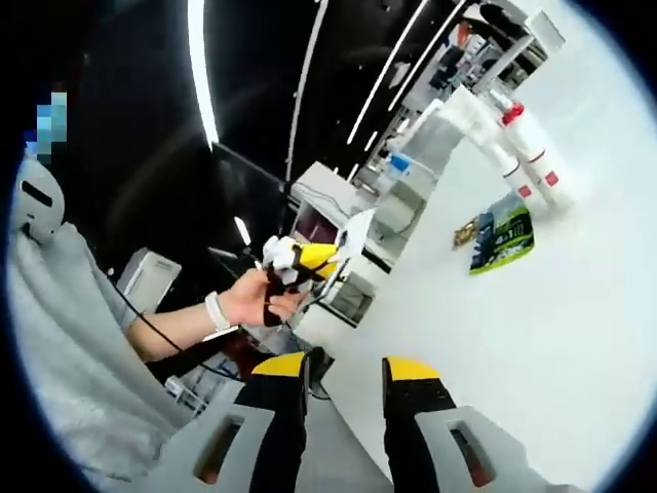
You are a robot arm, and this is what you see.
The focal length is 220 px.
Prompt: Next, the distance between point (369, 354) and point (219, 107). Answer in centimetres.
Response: I'd say 256.2 cm.

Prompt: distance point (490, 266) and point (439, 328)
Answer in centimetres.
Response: Somewhere around 11.0 cm.

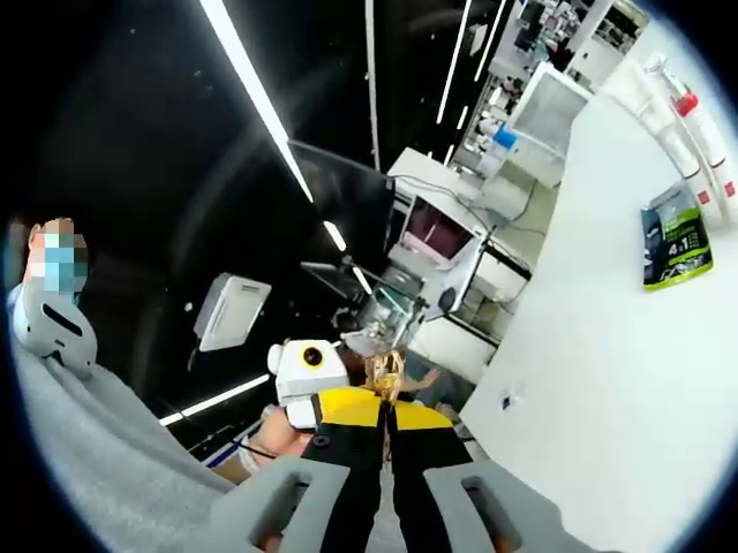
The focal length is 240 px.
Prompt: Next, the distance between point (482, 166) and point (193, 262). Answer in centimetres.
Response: I'd say 363.9 cm.

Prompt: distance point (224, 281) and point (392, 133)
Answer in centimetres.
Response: Somewhere around 351.8 cm.

